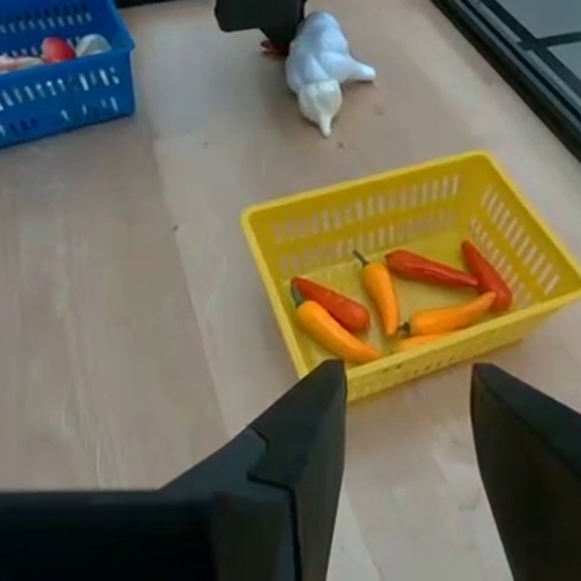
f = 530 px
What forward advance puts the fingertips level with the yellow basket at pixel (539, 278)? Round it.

18 cm

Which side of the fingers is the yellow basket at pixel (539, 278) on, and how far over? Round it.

9 cm to the right

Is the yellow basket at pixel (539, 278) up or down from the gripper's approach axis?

down

